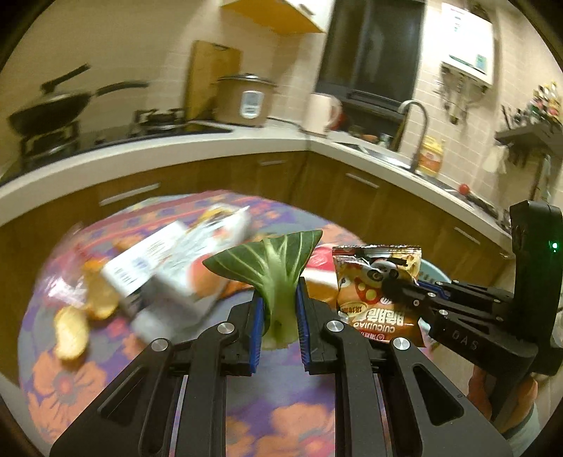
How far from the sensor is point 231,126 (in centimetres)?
79.5

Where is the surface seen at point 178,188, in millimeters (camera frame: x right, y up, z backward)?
(-256, 110, -487)

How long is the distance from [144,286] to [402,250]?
24.7 centimetres

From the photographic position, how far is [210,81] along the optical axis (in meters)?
0.85

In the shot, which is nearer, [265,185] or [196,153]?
[196,153]

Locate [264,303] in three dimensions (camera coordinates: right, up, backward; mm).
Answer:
(-8, -34, -100)

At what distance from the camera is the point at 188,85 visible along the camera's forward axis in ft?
2.62

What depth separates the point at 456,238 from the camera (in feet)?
2.12

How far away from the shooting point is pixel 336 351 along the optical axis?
6.8 cm

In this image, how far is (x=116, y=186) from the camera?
339mm

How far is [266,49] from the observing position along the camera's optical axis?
39.95 inches

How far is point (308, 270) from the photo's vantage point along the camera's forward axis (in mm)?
246

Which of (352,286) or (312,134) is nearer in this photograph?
(352,286)

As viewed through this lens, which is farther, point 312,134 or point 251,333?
point 312,134

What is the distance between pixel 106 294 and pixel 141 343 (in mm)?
74

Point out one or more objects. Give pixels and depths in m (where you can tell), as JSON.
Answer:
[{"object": "rice cooker", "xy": [246, 100], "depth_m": 0.769}, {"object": "white carton", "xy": [148, 260], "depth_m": 0.211}, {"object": "kitchen counter", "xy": [176, 155], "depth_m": 0.425}, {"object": "green bok choy leaf", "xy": [273, 267], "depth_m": 0.108}, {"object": "wok", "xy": [49, 113]}, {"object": "kettle", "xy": [322, 113], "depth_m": 0.976}]

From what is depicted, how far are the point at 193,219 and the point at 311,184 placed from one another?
69.2 centimetres

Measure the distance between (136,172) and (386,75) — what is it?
4.986 feet
